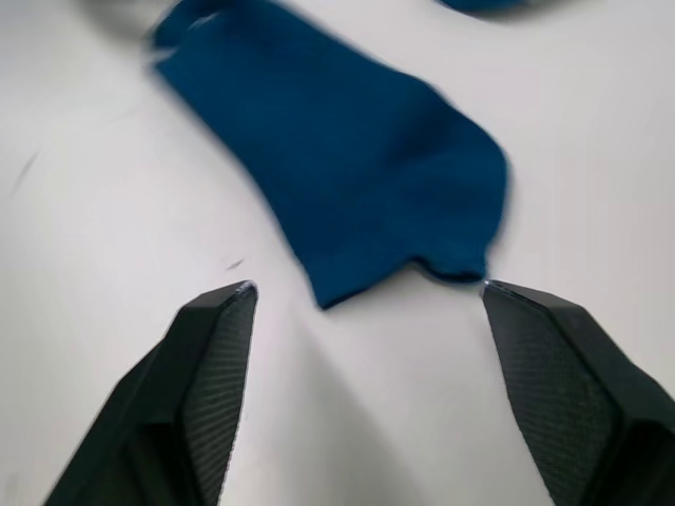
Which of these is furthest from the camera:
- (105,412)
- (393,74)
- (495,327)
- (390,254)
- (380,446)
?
(393,74)

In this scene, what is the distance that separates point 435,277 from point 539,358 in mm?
71

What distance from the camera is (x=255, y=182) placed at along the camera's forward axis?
0.17 m

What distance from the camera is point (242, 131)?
0.596 feet

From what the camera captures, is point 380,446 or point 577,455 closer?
point 577,455

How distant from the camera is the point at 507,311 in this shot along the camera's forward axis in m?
0.09

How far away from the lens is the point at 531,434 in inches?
3.10

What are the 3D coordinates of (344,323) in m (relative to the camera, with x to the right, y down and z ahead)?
(0.003, 0.024, 0.141)

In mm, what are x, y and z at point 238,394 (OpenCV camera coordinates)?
(-21, 30, 87)

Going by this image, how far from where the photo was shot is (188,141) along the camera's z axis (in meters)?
0.18

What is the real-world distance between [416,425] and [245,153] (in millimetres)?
126

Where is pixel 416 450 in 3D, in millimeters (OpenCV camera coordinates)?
(24, 59, 121)

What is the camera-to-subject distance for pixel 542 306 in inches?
2.99

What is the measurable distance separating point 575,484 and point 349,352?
7.9cm

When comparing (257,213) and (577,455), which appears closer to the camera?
(577,455)

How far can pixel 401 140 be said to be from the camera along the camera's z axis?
16.6 centimetres

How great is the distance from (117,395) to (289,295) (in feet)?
0.29

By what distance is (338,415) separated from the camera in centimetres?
12.8

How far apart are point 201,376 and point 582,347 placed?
6.1 cm

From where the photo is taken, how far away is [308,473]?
12.0 centimetres

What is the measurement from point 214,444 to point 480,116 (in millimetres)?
162

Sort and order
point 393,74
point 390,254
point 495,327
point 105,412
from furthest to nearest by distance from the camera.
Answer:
point 393,74
point 390,254
point 495,327
point 105,412

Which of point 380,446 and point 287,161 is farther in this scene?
point 287,161
